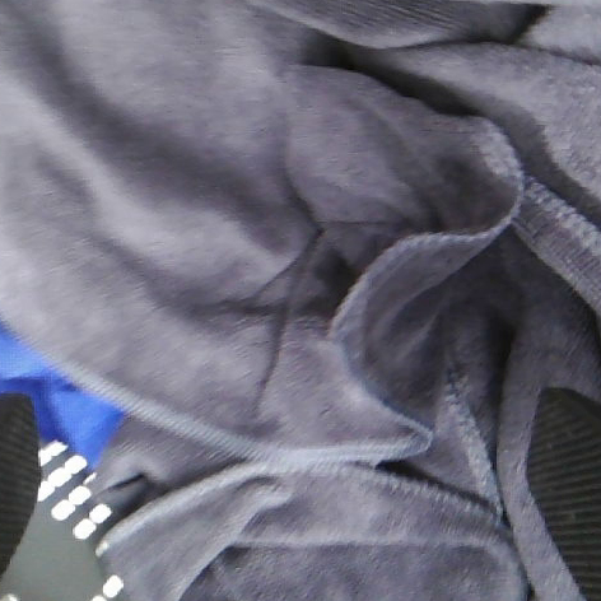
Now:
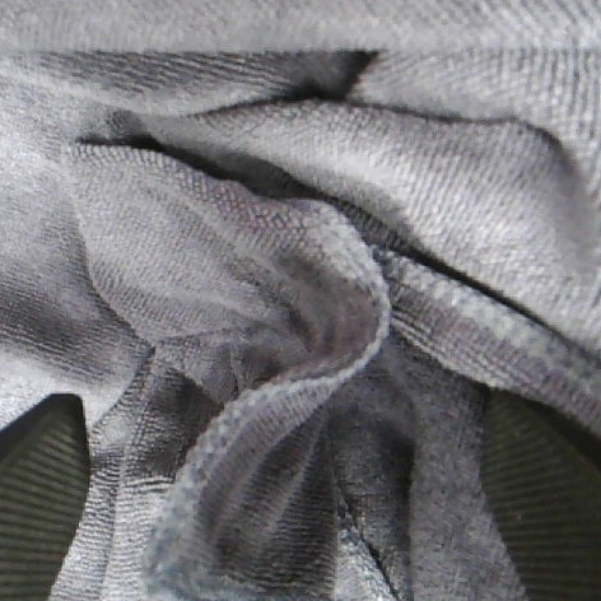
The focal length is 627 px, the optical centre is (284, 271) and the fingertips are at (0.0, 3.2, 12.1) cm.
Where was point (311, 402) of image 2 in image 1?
[448, 268]
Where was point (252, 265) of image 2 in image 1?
[414, 168]
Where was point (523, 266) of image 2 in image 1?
out of view
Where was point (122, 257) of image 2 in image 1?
[318, 152]
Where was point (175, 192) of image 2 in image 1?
[370, 104]
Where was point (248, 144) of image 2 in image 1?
[434, 71]
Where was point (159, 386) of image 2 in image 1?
[321, 260]
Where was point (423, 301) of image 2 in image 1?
[537, 210]
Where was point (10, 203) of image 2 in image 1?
[238, 106]
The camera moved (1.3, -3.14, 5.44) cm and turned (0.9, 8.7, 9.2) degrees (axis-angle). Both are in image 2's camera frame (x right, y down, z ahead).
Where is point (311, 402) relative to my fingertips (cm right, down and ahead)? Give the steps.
In image 1: (448, 268)
Lens distortion: small
Corrected for the turn = (448, 268) rotated by (-0.9, -8.7, -9.2) degrees = (348, 260)
Parallax in y = 260 - 402 = -142 px
Pixels from centre = 260 - 271 = -11 px
Depth = (focal length × move down - pixels from centre × move ahead) / parallax = (627 × (-3.14) - (-11) × 5.44) / (-142) = (-1968.78 - (-59.84)) / (-142) = -1908.94 / (-142) = 13.4 cm
Right of the camera = (x - centre x) × depth / focal length = (311 - 284) × 13.4 / 627 = 0.6 cm
Down from the camera = (y - centre y) × depth / focal length = (402 - 271) × 13.4 / 627 = 2.8 cm
Offset = (right, down, depth) - fingertips = (0.6, 2.8, 13.4) - (0.0, 3.2, 12.1) = (0.6, -0.4, 1.3) cm
Between the fingers? maybe
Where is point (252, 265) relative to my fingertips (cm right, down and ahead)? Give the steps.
In image 1: (414, 168)
Lens distortion: small
Corrected for the turn = (414, 168) rotated by (-0.9, -8.7, -9.2) degrees = (300, 168)
Parallax in y = 168 - 265 = -97 px
Pixels from centre = 168 - 271 = -103 px
Depth = (focal length × move down - pixels from centre × move ahead) / parallax = (627 × (-3.14) - (-103) × 5.44) / (-97) = (-1968.78 - (-560.32)) / (-97) = -1408.46 / (-97) = 14.5 cm
Right of the camera = (x - centre x) × depth / focal length = (252 - 284) × 14.5 / 627 = -0.7 cm
Down from the camera = (y - centre y) × depth / focal length = (265 - 271) × 14.5 / 627 = -0.1 cm
Offset = (right, down, depth) - fingertips = (-0.7, -0.1, 14.5) - (0.0, 3.2, 12.1) = (-0.7, -3.3, 2.4) cm
Between the fingers? no
